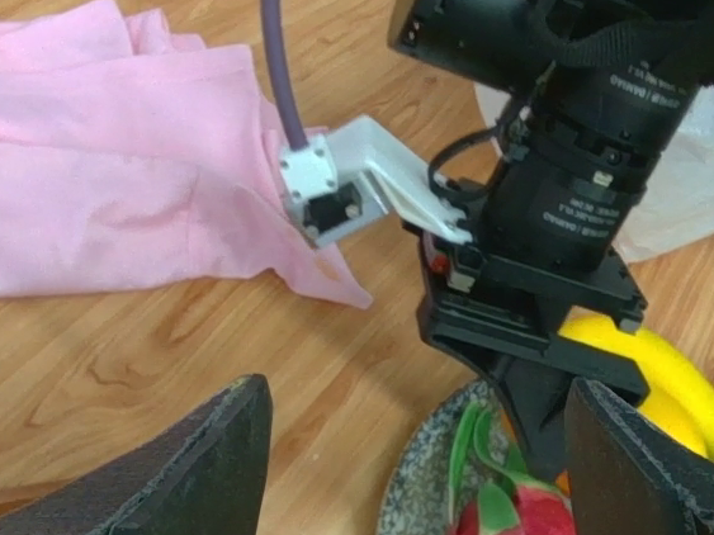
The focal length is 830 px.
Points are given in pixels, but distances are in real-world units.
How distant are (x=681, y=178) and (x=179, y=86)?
1.031 ft

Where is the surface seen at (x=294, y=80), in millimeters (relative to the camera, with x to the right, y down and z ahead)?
(-42, -131, 588)

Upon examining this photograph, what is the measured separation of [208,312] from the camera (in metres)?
0.492

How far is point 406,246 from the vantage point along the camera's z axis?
55.2 centimetres

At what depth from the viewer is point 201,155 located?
516 millimetres

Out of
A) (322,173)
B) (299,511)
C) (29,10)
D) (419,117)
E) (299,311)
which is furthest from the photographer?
(419,117)

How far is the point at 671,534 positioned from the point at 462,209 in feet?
0.878

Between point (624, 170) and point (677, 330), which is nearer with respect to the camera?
point (624, 170)

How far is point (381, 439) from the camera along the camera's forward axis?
485 millimetres

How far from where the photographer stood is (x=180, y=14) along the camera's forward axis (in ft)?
1.924

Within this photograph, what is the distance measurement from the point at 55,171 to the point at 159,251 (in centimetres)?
7.1

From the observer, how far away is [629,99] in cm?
28.9

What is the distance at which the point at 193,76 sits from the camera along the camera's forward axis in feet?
1.750

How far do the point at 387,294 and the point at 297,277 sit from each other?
0.203 ft

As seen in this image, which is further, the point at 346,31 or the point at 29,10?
the point at 346,31

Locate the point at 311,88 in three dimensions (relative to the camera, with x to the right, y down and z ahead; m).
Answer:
(-0.031, -0.126, 0.588)

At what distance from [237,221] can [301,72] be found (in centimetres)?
15.1

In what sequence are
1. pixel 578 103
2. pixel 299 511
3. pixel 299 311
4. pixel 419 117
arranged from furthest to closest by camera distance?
pixel 419 117
pixel 299 311
pixel 299 511
pixel 578 103

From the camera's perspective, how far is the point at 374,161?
12.82 inches

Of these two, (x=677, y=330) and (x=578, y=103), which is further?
(x=677, y=330)

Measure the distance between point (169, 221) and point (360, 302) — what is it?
0.396 feet

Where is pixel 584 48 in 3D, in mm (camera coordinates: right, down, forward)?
(77, -74, 275)

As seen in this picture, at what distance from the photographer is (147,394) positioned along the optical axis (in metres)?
0.461
